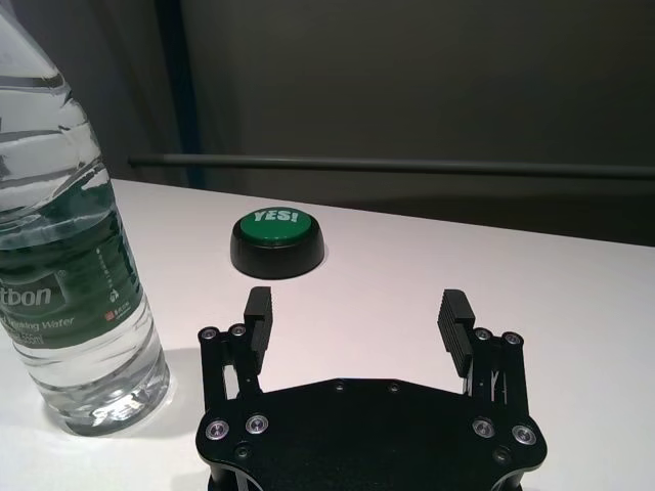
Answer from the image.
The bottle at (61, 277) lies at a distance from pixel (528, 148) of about 0.91 meters.
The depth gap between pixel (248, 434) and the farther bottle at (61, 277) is 0.07 meters.
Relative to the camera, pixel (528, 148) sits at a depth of 0.86 meters.
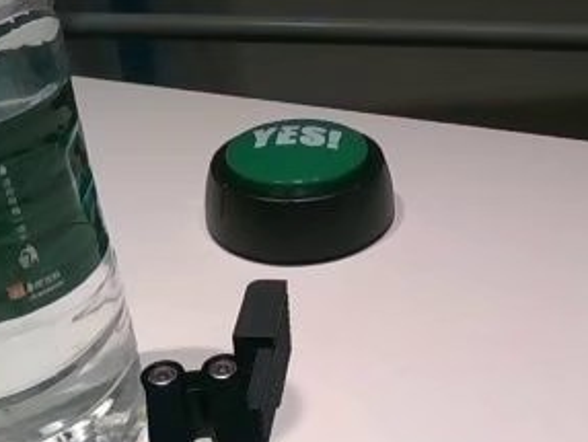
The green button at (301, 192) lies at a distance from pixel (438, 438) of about 0.12 meters.
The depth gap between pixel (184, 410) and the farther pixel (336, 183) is 0.20 meters.
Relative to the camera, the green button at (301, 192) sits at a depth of 0.34 meters.
